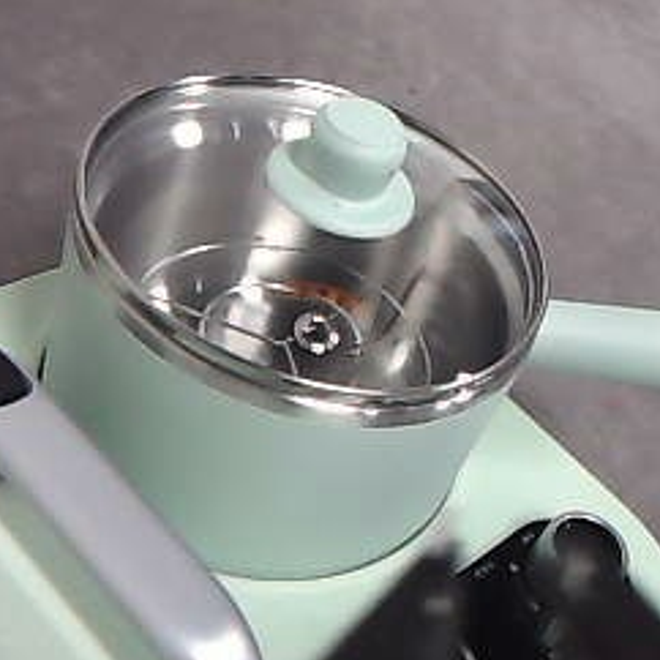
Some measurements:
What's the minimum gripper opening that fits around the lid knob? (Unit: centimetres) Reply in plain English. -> The true width of the lid knob is 4.2 cm.
